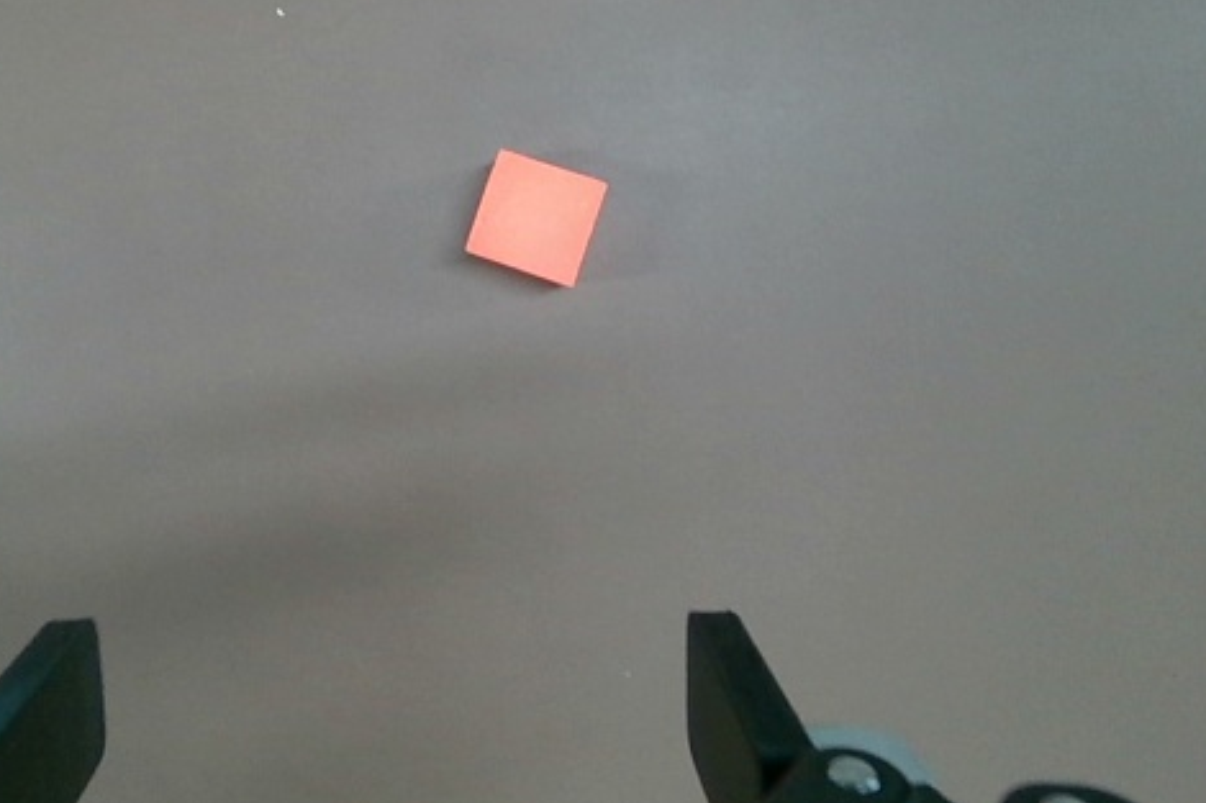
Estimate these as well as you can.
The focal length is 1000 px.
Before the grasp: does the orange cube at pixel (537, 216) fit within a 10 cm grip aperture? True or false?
True
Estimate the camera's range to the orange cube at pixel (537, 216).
54.0 cm
